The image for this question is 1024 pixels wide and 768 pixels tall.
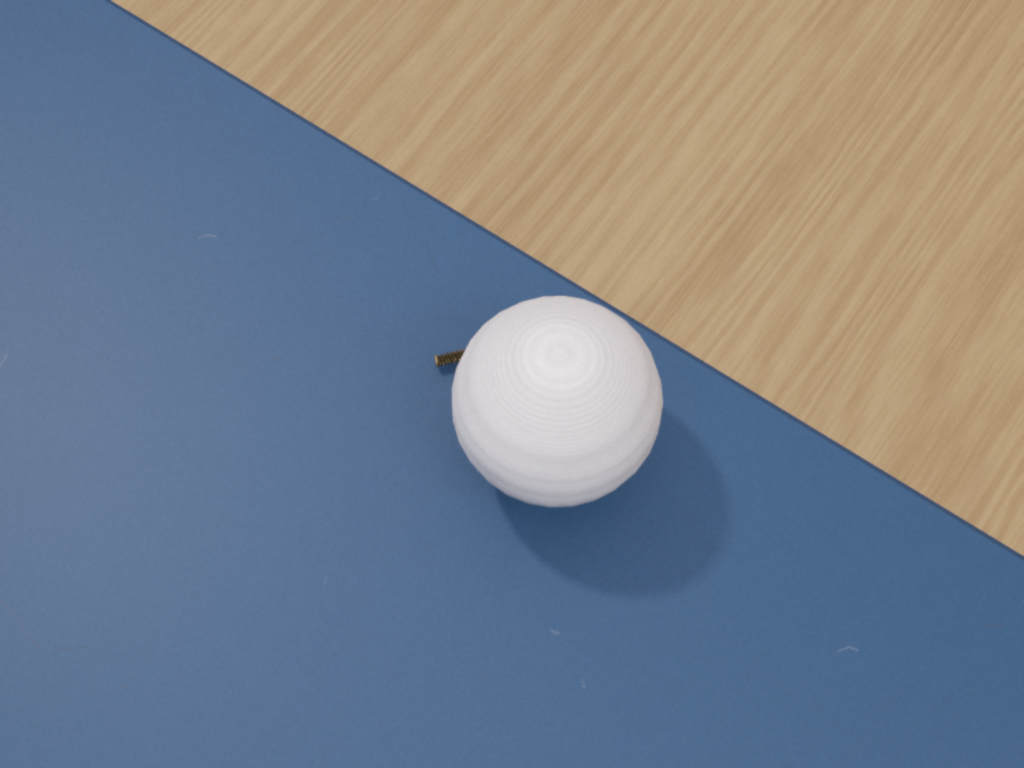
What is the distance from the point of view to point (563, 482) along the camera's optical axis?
1.029 ft

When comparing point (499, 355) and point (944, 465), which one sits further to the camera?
point (944, 465)

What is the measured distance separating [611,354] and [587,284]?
1013mm

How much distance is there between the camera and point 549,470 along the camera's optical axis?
311 mm

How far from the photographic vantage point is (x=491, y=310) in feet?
1.189

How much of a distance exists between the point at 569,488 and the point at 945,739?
0.092 metres

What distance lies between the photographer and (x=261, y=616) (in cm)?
33.1

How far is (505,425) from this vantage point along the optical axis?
1.016ft

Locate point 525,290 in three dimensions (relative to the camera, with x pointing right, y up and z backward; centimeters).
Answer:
(0.3, 2.2, -36.5)

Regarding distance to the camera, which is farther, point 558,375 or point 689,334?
point 689,334

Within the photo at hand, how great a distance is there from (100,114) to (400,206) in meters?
0.078

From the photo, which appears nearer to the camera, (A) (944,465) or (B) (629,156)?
(A) (944,465)

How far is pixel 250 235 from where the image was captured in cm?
37.1

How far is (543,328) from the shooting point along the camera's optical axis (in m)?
0.312

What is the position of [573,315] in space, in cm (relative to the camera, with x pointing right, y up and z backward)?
(1.2, 1.4, -31.5)

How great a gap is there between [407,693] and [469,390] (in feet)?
0.209

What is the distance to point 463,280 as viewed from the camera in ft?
1.200
